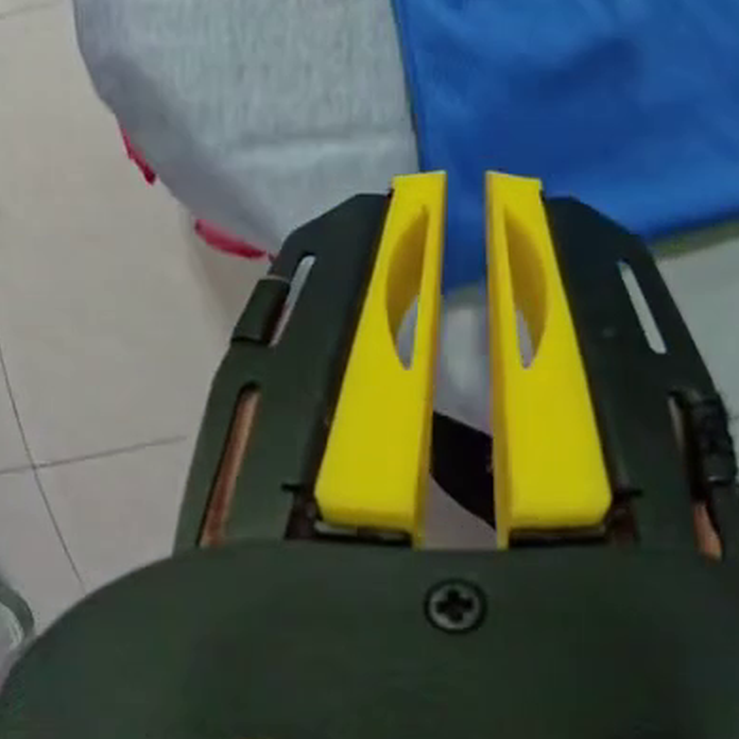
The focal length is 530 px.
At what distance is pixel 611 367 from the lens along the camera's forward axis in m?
0.08

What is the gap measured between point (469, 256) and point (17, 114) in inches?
41.24

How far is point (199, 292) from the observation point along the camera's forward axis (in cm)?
96.0

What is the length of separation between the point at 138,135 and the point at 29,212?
879 mm

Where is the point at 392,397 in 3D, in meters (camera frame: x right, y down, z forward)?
(0.003, 0.004, 0.080)

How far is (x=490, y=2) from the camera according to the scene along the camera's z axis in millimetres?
197

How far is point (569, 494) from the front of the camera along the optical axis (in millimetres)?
68

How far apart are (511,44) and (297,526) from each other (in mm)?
223

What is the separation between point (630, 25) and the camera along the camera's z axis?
0.21 meters

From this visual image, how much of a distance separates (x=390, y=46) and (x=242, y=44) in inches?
2.54

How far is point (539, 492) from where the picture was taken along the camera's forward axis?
69 millimetres

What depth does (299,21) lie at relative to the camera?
189 mm

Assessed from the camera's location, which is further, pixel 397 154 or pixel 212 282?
pixel 212 282

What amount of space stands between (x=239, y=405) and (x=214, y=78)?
0.16 metres

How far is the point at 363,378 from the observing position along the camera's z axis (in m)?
0.08

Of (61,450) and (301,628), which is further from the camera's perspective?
(61,450)

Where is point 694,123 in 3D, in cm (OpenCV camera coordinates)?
(17.9, -12.5, 23.1)

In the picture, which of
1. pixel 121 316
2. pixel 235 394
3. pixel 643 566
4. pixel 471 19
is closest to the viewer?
pixel 643 566

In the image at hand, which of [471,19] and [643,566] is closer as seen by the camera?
[643,566]

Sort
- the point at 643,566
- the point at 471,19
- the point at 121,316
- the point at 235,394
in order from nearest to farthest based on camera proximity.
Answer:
the point at 643,566 → the point at 235,394 → the point at 471,19 → the point at 121,316

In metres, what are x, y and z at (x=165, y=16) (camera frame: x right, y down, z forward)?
(-0.091, -0.136, 0.177)

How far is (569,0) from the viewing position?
205mm

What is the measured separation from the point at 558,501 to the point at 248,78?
0.637 ft
